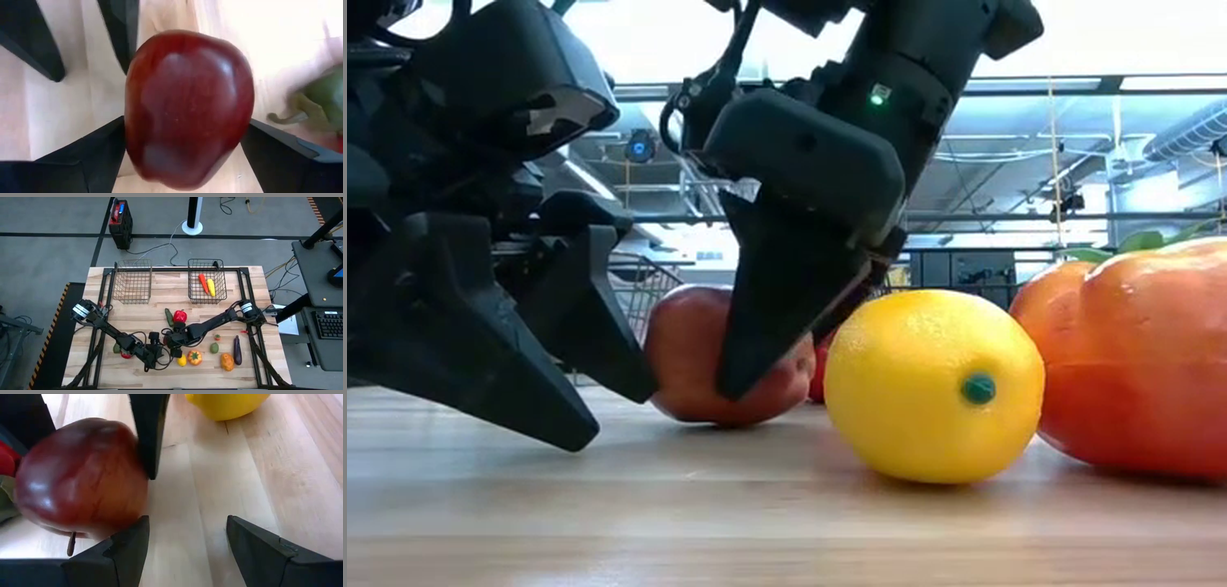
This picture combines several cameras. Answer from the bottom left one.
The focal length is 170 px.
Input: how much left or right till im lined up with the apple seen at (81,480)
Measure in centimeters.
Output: 5.3cm left
